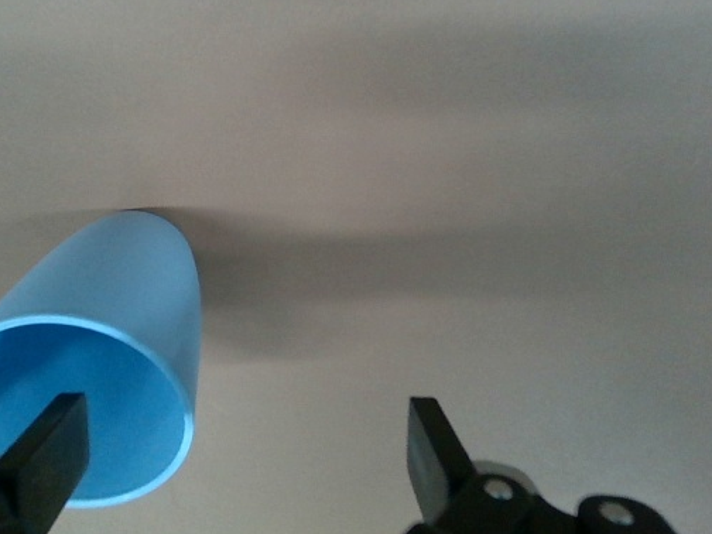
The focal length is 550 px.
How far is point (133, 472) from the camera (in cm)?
18.8
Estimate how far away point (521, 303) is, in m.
0.270
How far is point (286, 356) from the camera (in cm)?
28.4
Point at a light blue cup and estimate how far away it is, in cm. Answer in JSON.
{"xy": [98, 322], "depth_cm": 15.4}
